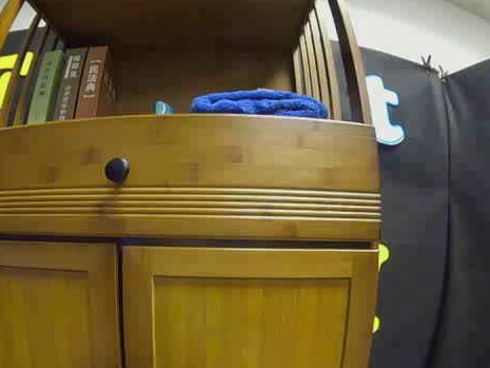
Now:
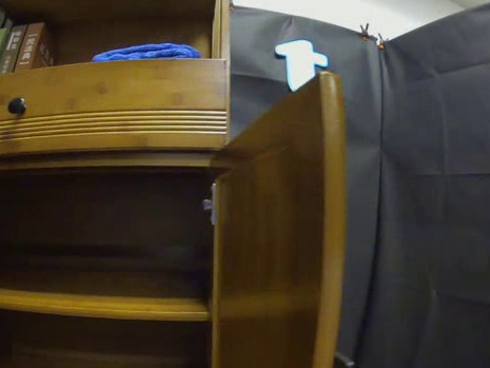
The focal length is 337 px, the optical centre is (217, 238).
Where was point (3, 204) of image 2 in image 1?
hidden
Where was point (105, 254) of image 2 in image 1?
hidden
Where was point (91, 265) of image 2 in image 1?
hidden
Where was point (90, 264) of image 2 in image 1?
hidden
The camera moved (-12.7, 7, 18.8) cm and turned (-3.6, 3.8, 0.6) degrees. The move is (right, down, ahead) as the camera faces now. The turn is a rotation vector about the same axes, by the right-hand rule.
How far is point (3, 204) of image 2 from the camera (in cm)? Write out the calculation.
In image 1: hidden, so can't triangulate
Depth by eye ≈ 71.7 cm
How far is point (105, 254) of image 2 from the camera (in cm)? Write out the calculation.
In image 1: hidden, so can't triangulate
Depth by eye ≈ 76.4 cm
